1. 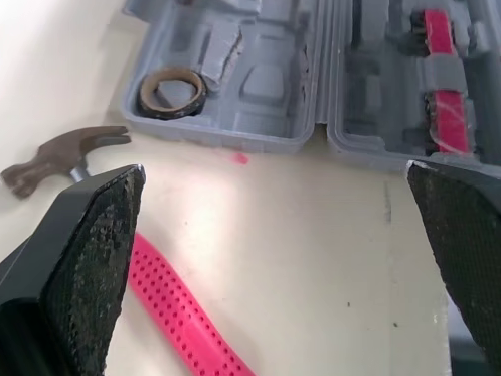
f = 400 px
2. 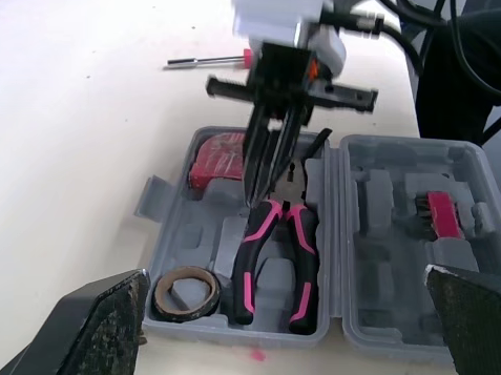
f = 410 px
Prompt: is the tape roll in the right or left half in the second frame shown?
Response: left

